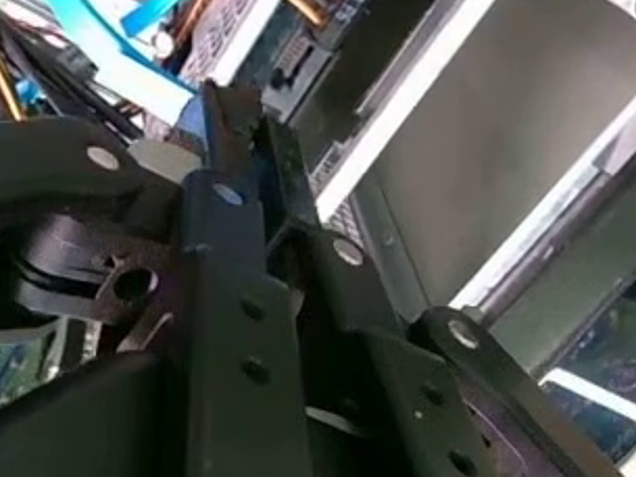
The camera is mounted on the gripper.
Prompt: What's the depth of the spot at (130, 407) in this frame? Report lengths in inches.
Response: 3.1 inches

Prompt: Estimate how far the spot at (566, 269) lies from the spot at (67, 234) in the physical scene. Report lengths in inches.
Response: 5.3 inches

Prompt: How far away does the spot at (345, 211) sit from the point where this was shot? Report lengths in inches.
Response: 12.5 inches

Prompt: So how much further back is the spot at (605, 236) than the spot at (67, 234), then? Report lengths in inches.
Response: 3.8 inches

